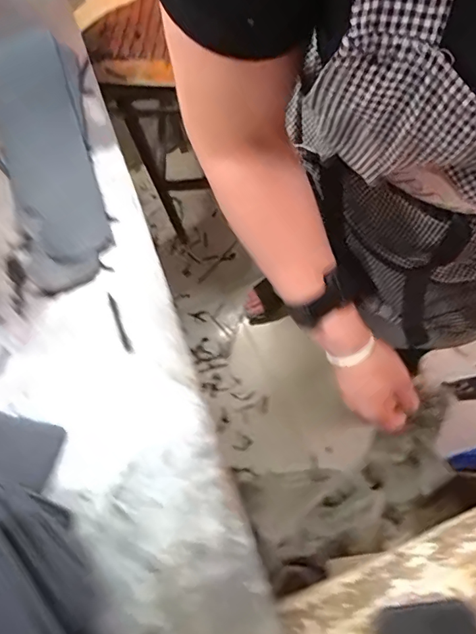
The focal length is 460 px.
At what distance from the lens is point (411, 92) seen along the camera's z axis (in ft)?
0.66

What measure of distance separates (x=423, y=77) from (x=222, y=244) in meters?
1.04

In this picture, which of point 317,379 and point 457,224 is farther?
point 317,379

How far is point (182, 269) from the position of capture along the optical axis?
1.21 metres

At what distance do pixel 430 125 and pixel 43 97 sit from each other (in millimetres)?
400

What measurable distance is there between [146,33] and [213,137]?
0.52m

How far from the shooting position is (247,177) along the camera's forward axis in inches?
13.06

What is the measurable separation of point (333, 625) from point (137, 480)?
190 millimetres

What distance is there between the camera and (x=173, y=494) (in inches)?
13.56

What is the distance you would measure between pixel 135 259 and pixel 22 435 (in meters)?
0.16

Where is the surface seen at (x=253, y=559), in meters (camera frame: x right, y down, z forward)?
(0.011, 0.163, 0.325)

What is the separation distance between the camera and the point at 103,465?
13.95 inches

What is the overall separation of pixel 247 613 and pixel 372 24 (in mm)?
343

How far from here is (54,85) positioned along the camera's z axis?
463mm

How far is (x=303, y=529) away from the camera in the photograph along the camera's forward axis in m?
0.81

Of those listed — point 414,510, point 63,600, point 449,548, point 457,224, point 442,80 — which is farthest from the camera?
point 414,510

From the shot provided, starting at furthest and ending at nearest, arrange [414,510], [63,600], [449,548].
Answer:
[414,510]
[449,548]
[63,600]

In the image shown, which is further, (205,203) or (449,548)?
(205,203)

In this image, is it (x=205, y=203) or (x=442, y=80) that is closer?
(x=442, y=80)

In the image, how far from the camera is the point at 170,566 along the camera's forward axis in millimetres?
330

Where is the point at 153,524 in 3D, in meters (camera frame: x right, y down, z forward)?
(-0.058, 0.144, 0.339)

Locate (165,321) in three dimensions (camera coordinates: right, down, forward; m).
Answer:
(-0.060, 0.003, 0.389)

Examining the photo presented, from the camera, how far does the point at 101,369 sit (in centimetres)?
37.8
